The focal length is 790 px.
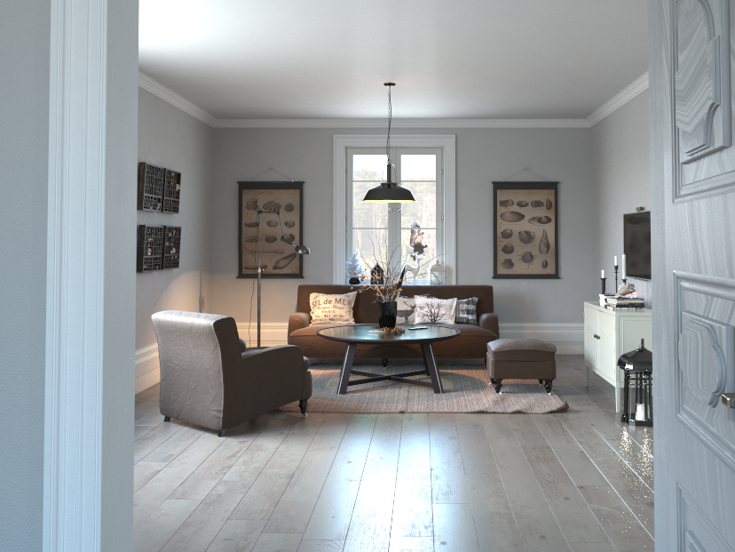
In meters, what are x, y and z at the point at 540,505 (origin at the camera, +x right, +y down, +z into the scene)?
(0.86, 1.14, 3.89)

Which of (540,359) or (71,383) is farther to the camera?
(540,359)

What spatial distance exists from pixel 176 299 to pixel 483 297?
3237 millimetres

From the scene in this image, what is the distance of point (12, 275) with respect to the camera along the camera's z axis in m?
2.07

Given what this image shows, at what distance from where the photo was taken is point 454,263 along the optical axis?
9.14 m

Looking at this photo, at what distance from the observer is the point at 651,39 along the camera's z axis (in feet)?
6.97

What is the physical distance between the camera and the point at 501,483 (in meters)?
4.26

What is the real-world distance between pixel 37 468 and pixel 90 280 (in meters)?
0.51

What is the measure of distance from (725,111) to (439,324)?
6.88m

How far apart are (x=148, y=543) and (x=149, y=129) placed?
15.0 feet

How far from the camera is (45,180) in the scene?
2056 mm

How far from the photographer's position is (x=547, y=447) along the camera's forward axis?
497cm

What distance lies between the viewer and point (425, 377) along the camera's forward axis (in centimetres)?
753

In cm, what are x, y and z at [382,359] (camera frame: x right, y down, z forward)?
(15, 85, 807)

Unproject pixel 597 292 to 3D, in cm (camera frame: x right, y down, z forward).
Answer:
(260, 19, 881)

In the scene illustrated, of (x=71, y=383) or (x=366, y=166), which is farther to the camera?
(x=366, y=166)

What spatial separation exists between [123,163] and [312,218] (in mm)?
7127

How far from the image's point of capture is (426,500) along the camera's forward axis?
157 inches

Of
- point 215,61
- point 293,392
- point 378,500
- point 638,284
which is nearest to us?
point 378,500

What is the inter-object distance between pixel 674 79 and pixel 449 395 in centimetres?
499

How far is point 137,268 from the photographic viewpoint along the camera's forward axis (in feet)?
22.7

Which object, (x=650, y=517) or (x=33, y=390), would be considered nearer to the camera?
(x=33, y=390)

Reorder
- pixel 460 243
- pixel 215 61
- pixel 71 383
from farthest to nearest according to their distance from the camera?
1. pixel 460 243
2. pixel 215 61
3. pixel 71 383
